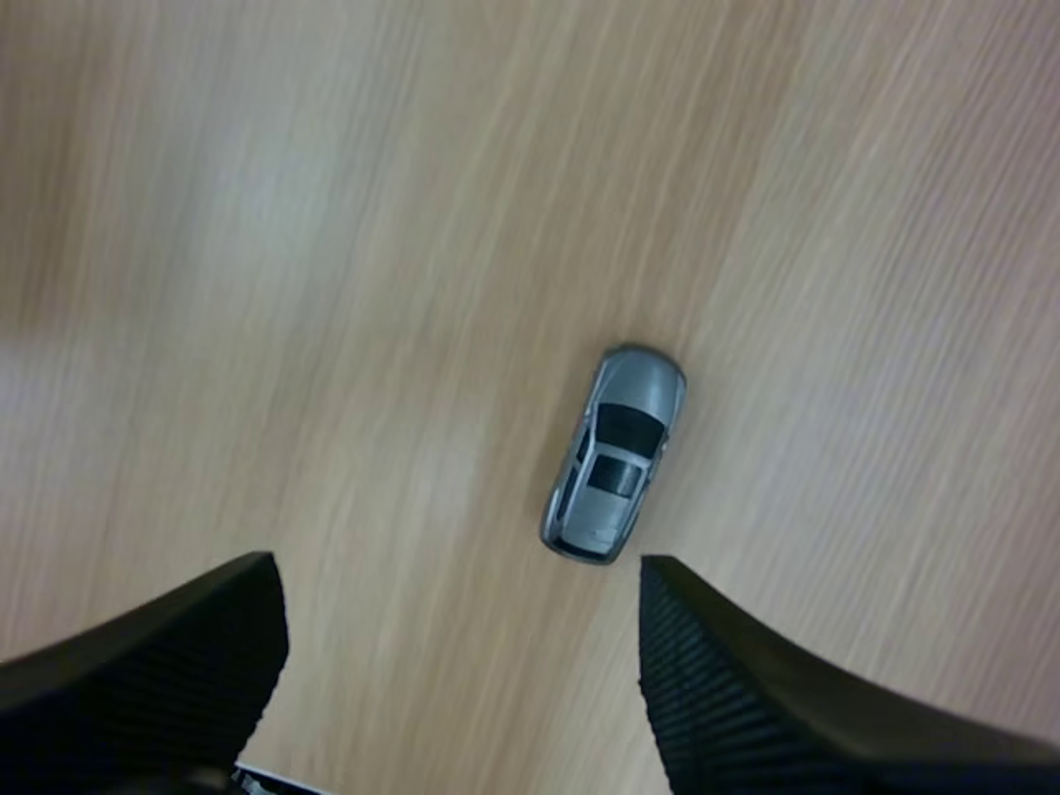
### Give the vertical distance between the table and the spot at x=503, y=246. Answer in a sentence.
It's 0 millimeters up.

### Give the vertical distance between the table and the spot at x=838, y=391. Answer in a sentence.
Its height is 0 millimeters.

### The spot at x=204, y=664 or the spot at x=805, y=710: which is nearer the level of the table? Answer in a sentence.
It's the spot at x=204, y=664.

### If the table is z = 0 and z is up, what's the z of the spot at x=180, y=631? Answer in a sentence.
Its height is 124 millimeters.

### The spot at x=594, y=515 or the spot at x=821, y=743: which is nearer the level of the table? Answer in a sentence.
The spot at x=594, y=515 is lower.

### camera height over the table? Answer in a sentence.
The camera is at 197 millimeters.

